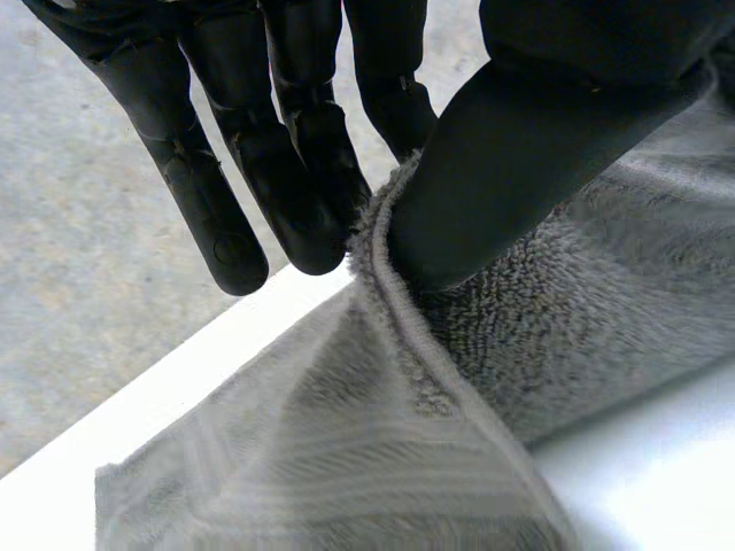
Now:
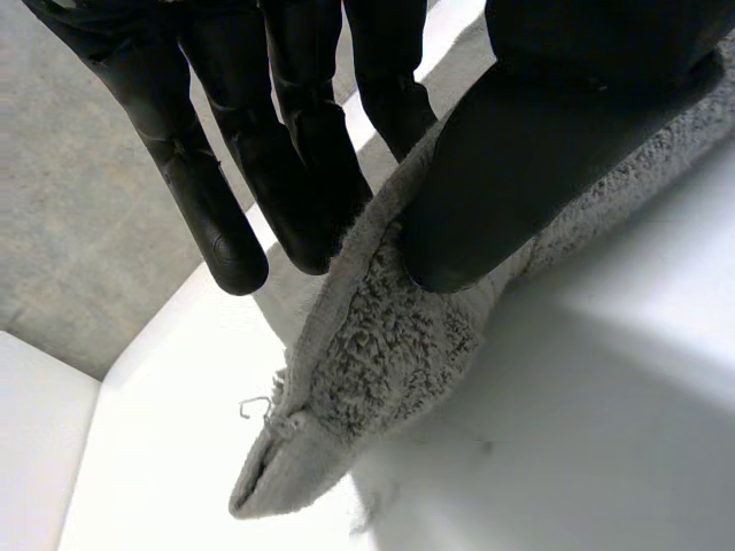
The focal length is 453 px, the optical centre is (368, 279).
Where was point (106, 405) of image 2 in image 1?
out of view
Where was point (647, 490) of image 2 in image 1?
out of view
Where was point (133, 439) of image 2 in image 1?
out of view
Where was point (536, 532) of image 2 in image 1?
out of view
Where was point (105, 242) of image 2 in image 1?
[4, 361]
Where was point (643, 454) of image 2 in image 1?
out of view
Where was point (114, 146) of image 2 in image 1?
[48, 263]
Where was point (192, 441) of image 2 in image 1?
out of view
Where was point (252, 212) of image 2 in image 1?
[181, 350]
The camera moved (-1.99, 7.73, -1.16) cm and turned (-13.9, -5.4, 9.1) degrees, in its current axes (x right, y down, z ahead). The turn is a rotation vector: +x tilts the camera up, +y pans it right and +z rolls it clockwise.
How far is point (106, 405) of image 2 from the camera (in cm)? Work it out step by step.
Match in image 1: out of view, so can't triangulate
Estimated depth ≈ 55.3 cm
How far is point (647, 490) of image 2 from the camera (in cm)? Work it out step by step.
Match in image 1: out of view, so can't triangulate
Estimated depth ≈ 13.6 cm
